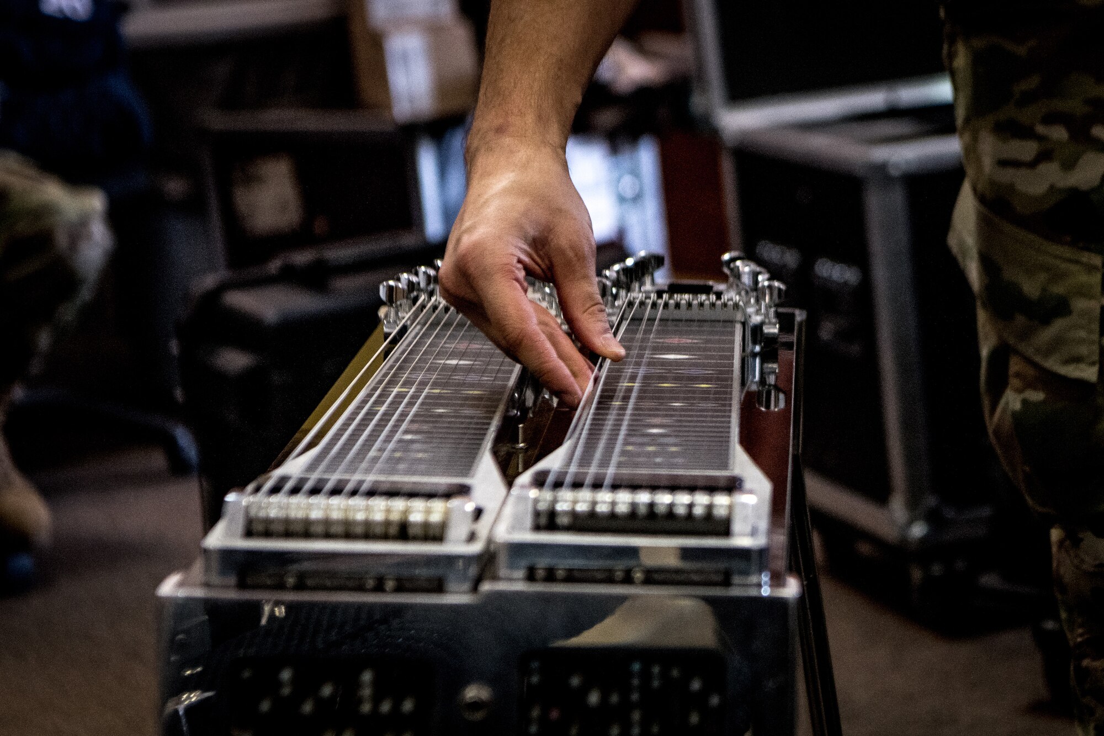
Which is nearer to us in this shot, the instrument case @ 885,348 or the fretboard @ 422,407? The fretboard.
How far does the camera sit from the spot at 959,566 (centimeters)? About 241.2 cm.
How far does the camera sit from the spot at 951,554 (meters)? About 2.416 m.
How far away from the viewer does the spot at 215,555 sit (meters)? About 1.055 m.
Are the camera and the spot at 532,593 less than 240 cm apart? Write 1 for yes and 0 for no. 1
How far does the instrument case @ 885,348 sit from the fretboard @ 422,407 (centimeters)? About 128.8 cm.
